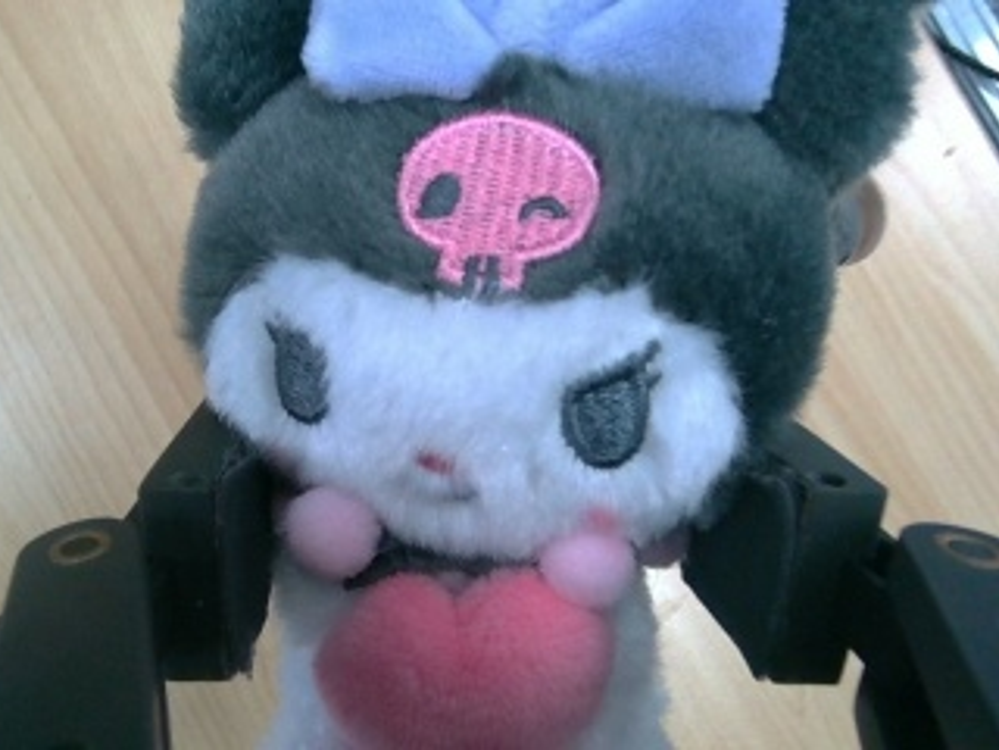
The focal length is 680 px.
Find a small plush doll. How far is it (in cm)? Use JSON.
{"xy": [510, 273], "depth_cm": 6.5}
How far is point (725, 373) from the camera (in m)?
0.069
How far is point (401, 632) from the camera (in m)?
0.072
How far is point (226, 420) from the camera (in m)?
0.083
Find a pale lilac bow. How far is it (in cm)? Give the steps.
Position in the image: (388, 48)
Endpoints: (304, 56), (778, 56)
Size in the image = 778 - 304 = 474 px
True size ≈ 4.4 cm
Distance = focal length * true size / size in the image = 680 * 4.4 / 474 = 6.3 cm
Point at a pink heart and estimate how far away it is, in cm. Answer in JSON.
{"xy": [466, 670], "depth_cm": 7.0}
